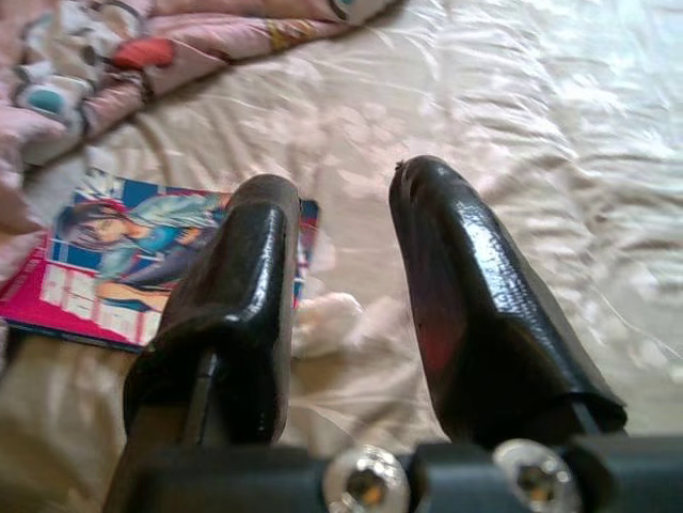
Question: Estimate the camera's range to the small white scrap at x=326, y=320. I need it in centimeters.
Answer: About 31.0 centimeters.

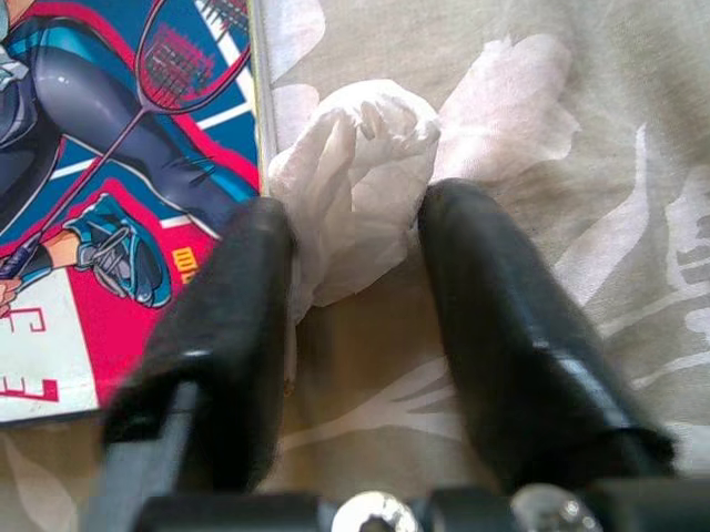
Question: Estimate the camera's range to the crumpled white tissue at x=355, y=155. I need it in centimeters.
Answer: About 8.9 centimeters.

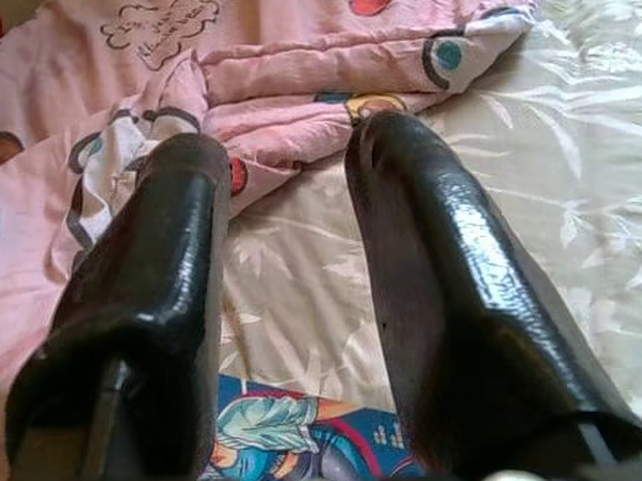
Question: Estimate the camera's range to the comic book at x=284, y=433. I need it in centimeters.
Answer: About 36.5 centimeters.

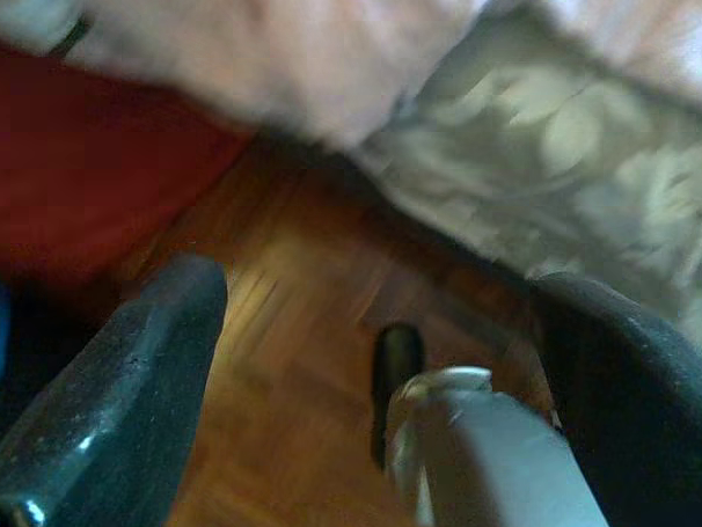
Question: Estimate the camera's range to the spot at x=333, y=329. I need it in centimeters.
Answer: About 65.2 centimeters.

